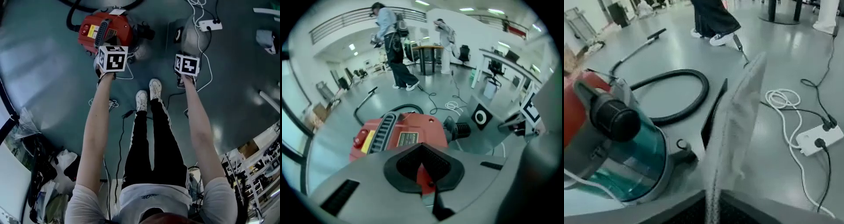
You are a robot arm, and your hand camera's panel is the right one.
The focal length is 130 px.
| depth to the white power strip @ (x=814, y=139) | 42.8 centimeters. |
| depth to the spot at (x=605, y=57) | 167.9 centimeters. |
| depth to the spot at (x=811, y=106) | 55.5 centimeters. |
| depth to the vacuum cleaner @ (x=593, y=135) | 19.1 centimeters. |
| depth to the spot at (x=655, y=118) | 64.6 centimeters. |
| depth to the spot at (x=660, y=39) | 150.3 centimeters. |
